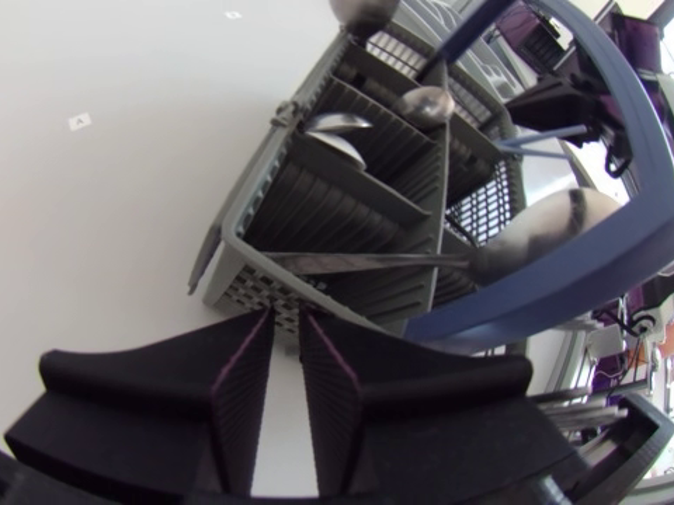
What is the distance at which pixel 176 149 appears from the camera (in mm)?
205

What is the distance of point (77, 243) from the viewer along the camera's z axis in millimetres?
152

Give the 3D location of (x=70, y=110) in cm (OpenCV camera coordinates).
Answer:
(-20.9, -11.3, 16.8)

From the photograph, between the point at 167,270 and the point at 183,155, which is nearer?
the point at 167,270

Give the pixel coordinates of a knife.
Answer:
(369, 260)

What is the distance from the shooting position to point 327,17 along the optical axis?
1.223 ft

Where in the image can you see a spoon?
(334, 124)

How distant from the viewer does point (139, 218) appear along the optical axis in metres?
0.18

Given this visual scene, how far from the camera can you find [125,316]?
0.16 metres

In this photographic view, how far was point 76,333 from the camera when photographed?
13.7cm

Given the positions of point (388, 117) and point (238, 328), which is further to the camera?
point (388, 117)

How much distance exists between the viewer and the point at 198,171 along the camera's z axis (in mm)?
209

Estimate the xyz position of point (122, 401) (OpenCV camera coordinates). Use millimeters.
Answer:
(-30, 23, 35)

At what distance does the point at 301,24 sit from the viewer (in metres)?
0.34

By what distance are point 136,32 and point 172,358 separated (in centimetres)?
34.1

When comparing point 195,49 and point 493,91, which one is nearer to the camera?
point 195,49

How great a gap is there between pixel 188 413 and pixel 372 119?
0.658 ft

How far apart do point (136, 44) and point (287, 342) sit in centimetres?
30.7

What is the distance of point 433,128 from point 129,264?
0.22 m
